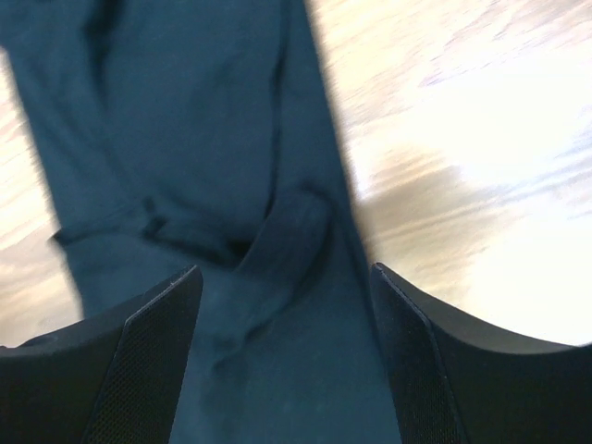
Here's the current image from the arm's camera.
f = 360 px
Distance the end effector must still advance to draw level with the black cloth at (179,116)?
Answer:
Approximately 0.140 metres.
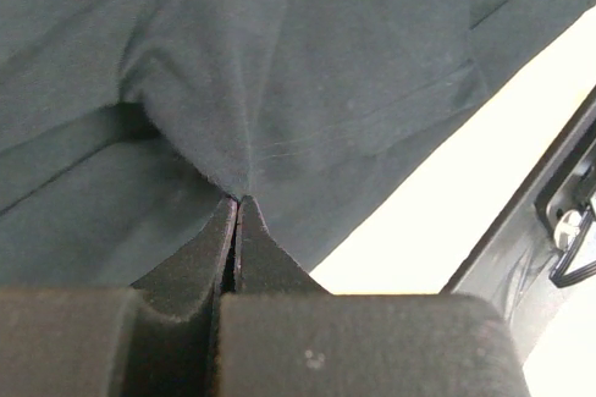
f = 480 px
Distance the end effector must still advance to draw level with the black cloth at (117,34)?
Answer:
Approximately 0.030 metres.
